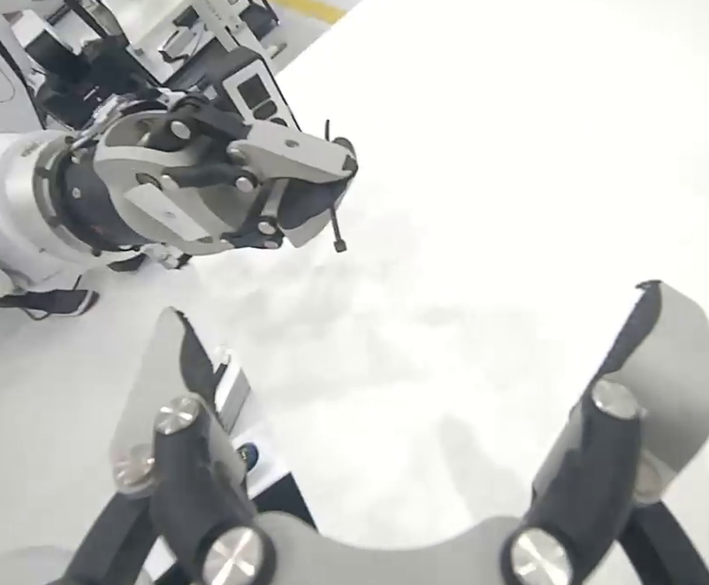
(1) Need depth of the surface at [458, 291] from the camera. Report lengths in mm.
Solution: About 282 mm.
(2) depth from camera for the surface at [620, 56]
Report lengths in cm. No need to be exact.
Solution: About 30 cm.
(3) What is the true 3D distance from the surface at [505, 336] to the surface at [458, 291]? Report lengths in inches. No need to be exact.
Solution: About 2 in.
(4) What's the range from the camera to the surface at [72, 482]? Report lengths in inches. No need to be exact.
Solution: About 60 in.
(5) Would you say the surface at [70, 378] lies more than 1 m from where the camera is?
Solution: Yes.
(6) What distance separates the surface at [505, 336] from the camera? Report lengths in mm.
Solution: About 251 mm.
